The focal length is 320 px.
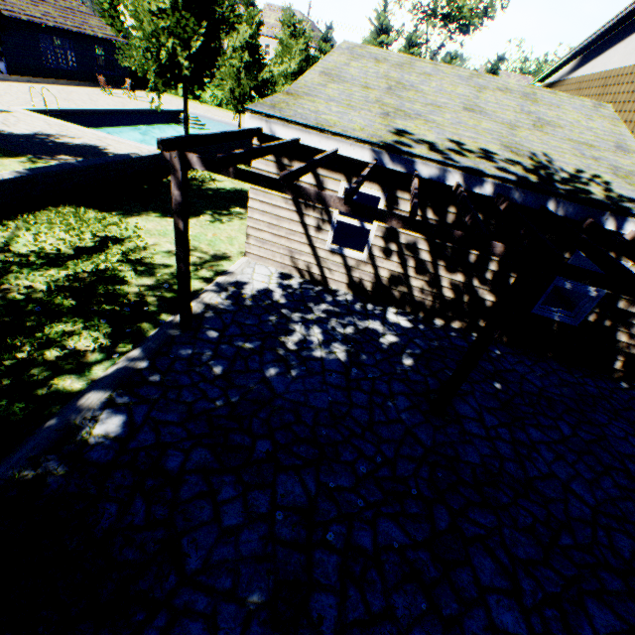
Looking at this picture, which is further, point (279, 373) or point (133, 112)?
point (133, 112)

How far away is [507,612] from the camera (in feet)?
11.3

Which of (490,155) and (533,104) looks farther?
(533,104)

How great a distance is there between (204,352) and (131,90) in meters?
30.6

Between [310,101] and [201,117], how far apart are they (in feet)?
85.3

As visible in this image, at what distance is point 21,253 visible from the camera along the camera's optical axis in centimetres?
673

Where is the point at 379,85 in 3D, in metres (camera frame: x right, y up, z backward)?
(2.01, 7.51, -10.30)

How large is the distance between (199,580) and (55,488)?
1.91m

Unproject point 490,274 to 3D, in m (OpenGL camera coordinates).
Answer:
(3.88, 0.97, -7.12)

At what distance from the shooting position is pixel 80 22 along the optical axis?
89.1 ft

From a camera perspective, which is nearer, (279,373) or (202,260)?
(279,373)

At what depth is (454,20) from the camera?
51406 millimetres

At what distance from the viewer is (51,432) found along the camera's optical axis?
3.91 meters

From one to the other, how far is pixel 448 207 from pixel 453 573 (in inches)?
241

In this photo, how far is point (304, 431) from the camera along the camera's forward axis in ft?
15.5

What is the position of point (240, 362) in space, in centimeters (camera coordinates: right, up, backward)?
(-134, -79, -555)

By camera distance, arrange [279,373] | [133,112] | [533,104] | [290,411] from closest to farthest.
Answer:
1. [290,411]
2. [279,373]
3. [533,104]
4. [133,112]

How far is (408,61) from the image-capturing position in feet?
40.7

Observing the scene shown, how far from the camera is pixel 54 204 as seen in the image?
8.76 metres

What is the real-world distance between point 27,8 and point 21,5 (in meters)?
0.35

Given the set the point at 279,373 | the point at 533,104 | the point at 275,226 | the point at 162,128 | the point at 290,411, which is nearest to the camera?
the point at 290,411

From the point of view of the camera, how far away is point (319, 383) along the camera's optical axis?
18.2 ft

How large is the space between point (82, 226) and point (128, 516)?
24.8 ft
